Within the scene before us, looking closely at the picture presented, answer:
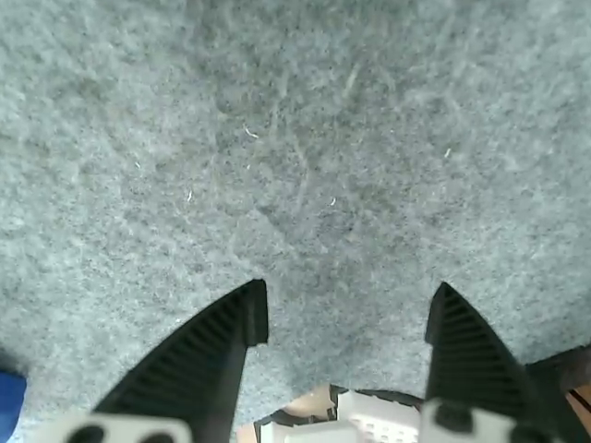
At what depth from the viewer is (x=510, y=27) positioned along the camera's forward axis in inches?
5.38

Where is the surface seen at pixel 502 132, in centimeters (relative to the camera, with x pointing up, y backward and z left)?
(3.4, -15.8, -7.9)

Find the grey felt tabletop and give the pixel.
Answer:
(295,139)

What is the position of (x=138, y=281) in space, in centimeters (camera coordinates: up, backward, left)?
(-2.7, -19.0, 7.0)

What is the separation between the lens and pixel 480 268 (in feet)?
0.65

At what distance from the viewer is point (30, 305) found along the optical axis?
0.640 ft

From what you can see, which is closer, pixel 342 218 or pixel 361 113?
pixel 361 113

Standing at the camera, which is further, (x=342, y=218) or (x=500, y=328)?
(x=500, y=328)

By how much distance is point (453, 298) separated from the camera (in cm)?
11.6

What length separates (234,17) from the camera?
130mm

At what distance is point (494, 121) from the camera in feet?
0.51

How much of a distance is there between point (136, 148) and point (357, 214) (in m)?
0.09

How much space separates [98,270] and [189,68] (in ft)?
0.33

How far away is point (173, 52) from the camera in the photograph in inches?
5.31

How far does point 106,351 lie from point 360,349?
0.13 m

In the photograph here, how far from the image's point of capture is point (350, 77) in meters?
0.14

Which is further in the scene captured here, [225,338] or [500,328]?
[500,328]

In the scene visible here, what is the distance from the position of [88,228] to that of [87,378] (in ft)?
0.34
